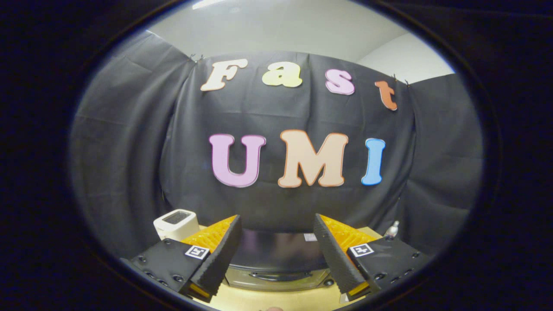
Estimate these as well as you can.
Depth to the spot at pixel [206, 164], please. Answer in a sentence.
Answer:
Looking through the camera, the spot at pixel [206, 164] is about 67.6 centimeters away.
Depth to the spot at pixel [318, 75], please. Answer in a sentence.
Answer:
Looking through the camera, the spot at pixel [318, 75] is about 66.9 centimeters away.
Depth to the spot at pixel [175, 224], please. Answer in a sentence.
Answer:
Looking through the camera, the spot at pixel [175, 224] is about 36.4 centimeters away.
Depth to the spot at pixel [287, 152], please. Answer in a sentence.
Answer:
Looking through the camera, the spot at pixel [287, 152] is about 67.7 centimeters away.
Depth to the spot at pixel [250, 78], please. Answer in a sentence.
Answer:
Looking through the camera, the spot at pixel [250, 78] is about 66.7 centimeters away.
